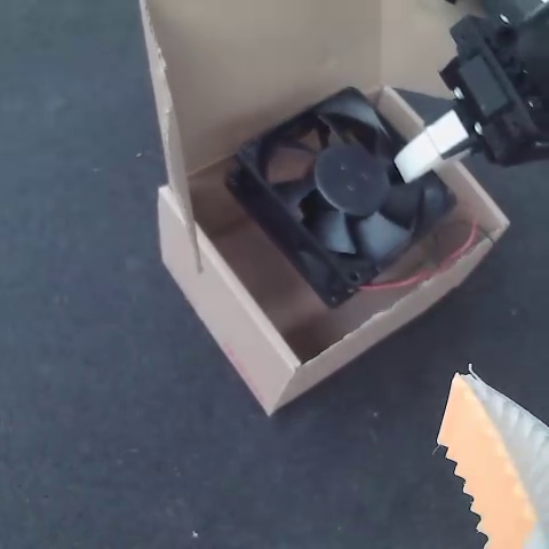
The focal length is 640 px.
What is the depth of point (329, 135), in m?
0.35
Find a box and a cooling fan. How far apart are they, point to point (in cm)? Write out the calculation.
Box: pixel (237, 65), depth: about 30.7 cm
Cooling fan: pixel (318, 180), depth: about 32.1 cm
Offset across the image: about 7.2 cm
Depth offset = 32.1 - 30.7 = 1.4 cm
Distance = sqrt(offset across the image^2 + depth offset^2) = sqrt(7.2^2 + 1.4^2) = 7.3 cm
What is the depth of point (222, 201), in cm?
39.7
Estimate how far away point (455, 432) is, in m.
0.12
